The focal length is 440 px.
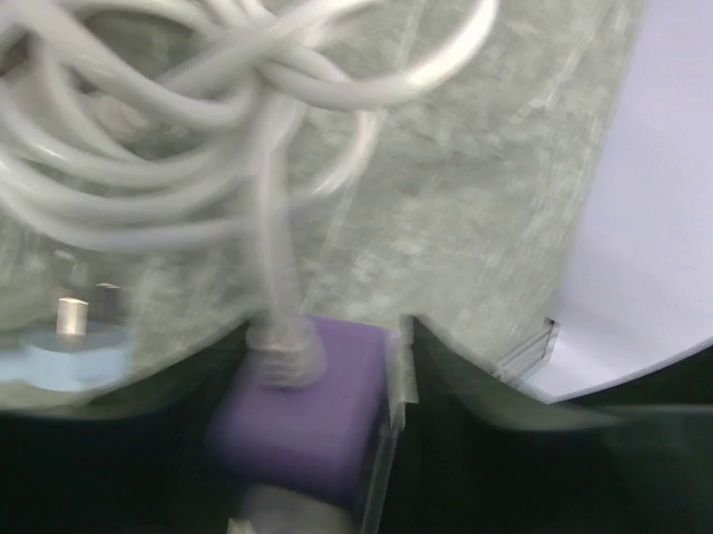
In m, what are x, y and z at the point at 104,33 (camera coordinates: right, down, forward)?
(-0.090, -0.085, 0.155)

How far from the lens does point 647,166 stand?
0.535 metres

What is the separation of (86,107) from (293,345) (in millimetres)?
126

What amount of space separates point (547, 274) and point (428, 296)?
0.278 meters

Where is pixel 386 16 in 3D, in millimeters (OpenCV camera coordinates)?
(17, -141, 239)

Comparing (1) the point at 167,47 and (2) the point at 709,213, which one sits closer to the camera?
(1) the point at 167,47

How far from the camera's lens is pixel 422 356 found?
10.2 cm

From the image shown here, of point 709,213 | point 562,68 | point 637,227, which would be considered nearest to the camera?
point 562,68

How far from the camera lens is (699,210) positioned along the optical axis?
51.1cm

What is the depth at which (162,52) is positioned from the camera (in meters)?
0.170

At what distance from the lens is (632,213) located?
1.839 ft

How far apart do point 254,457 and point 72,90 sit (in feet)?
0.465

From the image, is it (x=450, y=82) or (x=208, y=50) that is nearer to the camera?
(x=208, y=50)

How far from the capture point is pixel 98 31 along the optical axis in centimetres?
15.4

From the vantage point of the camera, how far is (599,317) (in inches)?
24.70

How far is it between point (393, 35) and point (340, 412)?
227mm

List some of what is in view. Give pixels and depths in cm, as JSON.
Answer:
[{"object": "pale blue plug", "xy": [72, 345], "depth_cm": 16.2}, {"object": "purple plug", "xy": [312, 413], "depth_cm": 9.4}]

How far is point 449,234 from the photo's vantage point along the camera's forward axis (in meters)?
0.370
